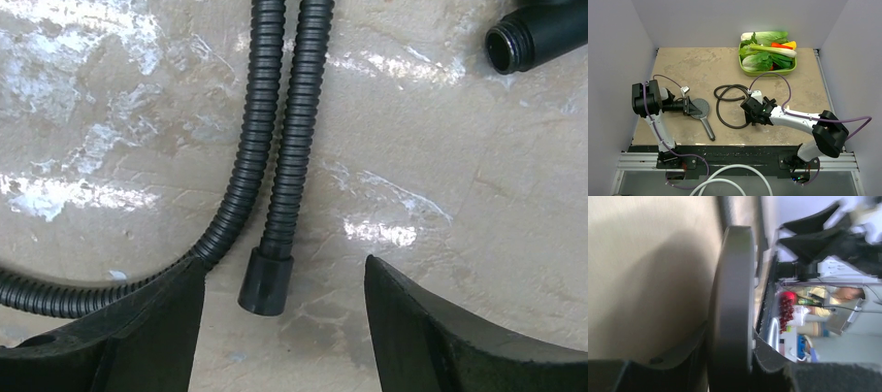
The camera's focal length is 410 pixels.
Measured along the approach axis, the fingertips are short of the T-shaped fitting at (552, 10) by 7.2 cm.
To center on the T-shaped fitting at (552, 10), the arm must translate right.
